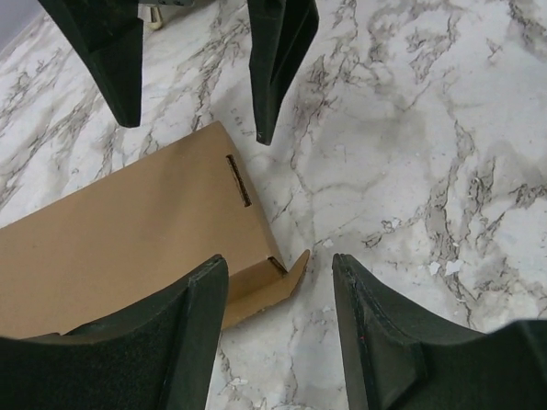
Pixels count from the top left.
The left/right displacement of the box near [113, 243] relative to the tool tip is 4.6 in to the left.
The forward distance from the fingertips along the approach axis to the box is 2.4 in.
